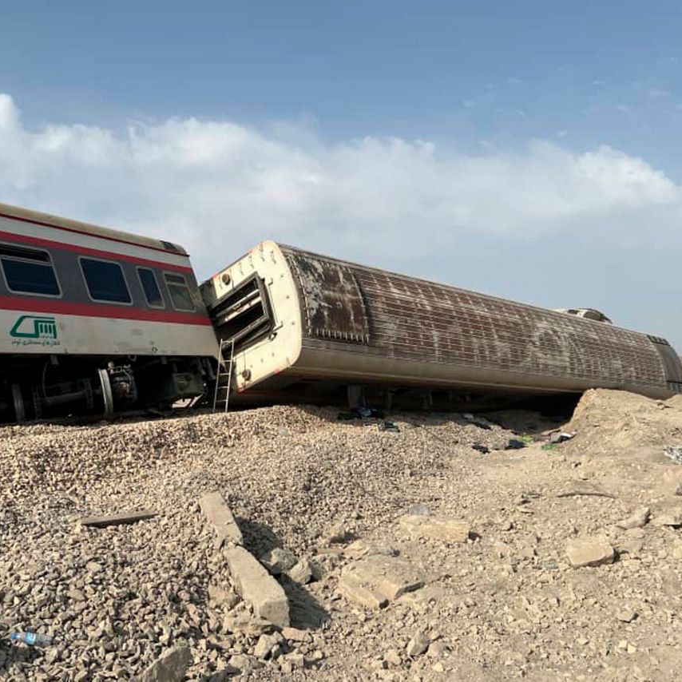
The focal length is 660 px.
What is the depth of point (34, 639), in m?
3.045
